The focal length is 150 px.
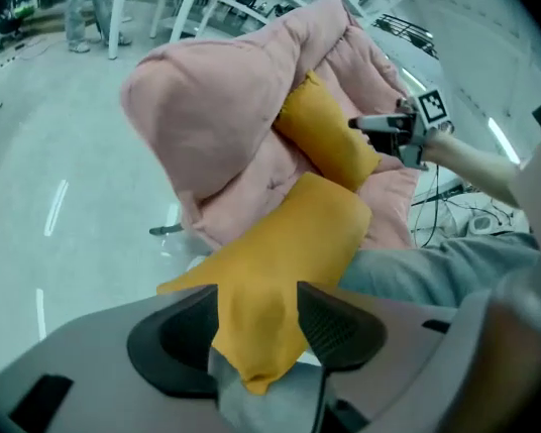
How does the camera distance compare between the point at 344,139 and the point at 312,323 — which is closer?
the point at 312,323

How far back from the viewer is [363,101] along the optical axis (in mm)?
397

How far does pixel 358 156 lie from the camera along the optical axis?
1.234ft

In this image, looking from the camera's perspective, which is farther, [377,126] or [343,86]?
[343,86]

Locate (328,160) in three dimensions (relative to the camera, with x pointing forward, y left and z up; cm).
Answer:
(38.9, -15.9, 15.0)

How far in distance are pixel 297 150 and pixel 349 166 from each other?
15.2 cm

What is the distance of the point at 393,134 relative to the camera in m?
0.23

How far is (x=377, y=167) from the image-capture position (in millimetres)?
459

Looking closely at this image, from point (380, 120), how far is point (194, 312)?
1.183 ft

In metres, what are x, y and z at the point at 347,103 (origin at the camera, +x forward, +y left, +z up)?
(0.409, -0.262, 0.373)

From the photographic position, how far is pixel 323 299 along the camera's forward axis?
0.230 ft

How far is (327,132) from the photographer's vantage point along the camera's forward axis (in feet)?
1.10

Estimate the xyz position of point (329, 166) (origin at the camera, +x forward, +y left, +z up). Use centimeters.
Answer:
(40.1, -16.6, 14.0)

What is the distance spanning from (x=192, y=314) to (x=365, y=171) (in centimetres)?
50.1

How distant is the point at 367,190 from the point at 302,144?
25.5 centimetres

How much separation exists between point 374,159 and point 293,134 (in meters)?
0.27

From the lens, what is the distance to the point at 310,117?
0.32 m

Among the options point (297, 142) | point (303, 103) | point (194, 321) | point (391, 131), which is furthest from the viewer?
point (297, 142)

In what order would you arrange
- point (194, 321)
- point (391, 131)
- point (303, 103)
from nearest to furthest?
1. point (194, 321)
2. point (391, 131)
3. point (303, 103)

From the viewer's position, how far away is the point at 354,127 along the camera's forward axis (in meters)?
0.25

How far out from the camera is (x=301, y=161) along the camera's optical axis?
40.3cm

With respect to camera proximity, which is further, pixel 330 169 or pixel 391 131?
pixel 330 169
